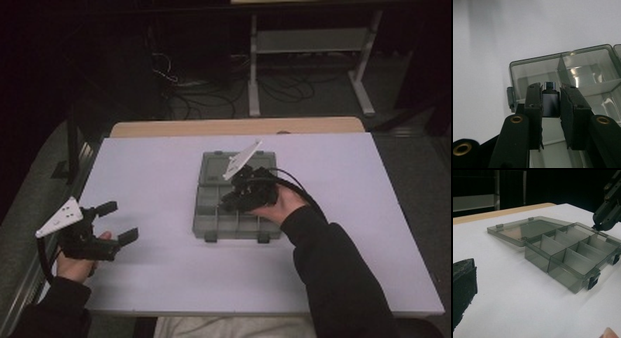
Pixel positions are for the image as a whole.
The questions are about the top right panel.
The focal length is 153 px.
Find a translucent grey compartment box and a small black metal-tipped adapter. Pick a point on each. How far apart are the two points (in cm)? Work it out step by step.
Translucent grey compartment box: pixel (598, 70), depth ~ 22.2 cm
Small black metal-tipped adapter: pixel (549, 101), depth ~ 8.9 cm
Gap across the image ~ 8.9 cm
Depth gap = 22.2 - 8.9 = 13.3 cm
Distance = sqrt(gap across the image**2 + depth gap**2) = sqrt(8.9**2 + 13.3**2) = 16.0 cm
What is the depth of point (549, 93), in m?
0.09
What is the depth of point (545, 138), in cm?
18.7
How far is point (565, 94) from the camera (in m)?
0.08
